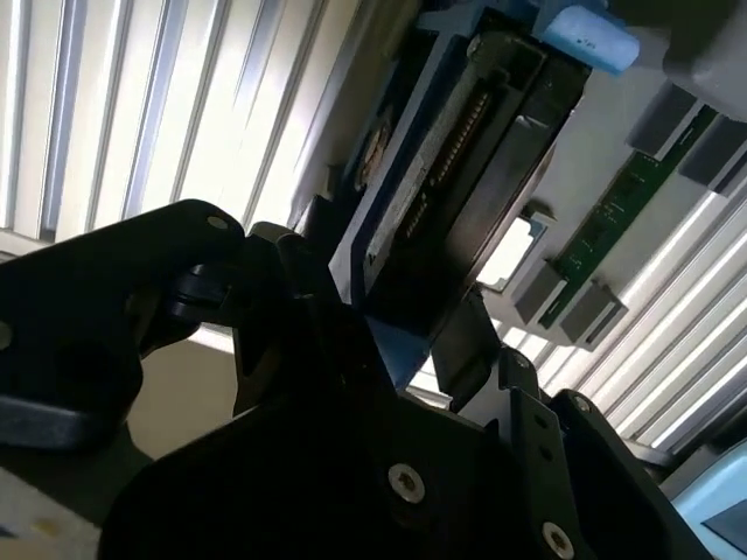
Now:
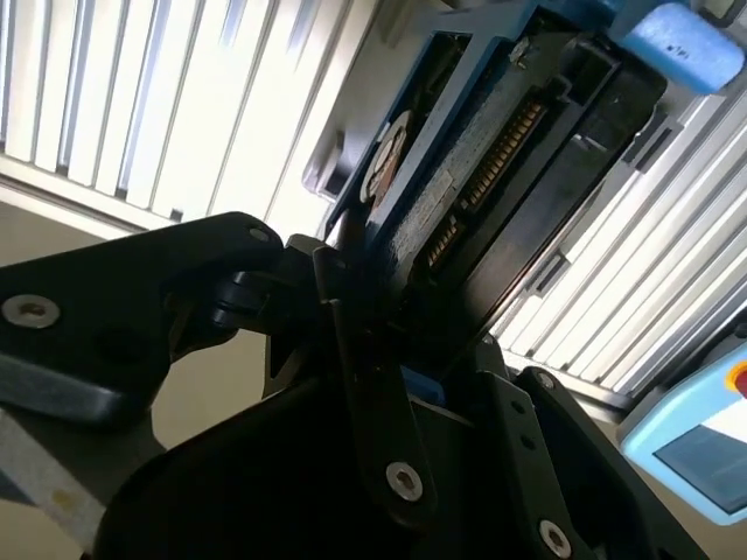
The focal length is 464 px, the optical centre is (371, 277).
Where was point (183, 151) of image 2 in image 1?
[126, 185]
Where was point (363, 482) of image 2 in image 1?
on the gripper
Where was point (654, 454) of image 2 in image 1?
[703, 523]
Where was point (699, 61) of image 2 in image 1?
moved
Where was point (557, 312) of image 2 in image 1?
[588, 364]
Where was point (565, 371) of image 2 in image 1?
hidden
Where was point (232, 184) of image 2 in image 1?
hidden
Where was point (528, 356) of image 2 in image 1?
hidden
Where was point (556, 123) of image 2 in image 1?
moved
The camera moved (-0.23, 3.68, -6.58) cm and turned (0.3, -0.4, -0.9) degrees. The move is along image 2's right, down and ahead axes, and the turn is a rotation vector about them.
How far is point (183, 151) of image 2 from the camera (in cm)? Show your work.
Match in image 1: (126, 185)
Lens distortion: small
Corrected for the turn = (126, 185) rotated by (-0.3, 0.4, 0.9) degrees = (132, 184)
Disparity in x = 132 − 183 = -51 px
Pixels from centre = 132 − 371 = -239 px
Depth = (focal length × move right − pixels from centre × move ahead) / disparity = (464 × (-0.23) − (-239) × (-6.58)) / (-51) = (-106.72 − 1572.62) / (-51) = -1679.34 / (-51) = 32.9 cm
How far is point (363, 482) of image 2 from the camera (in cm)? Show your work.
Match in image 1: it moves with the camera, so can't triangulate
Estimated depth ≈ 6.3 cm
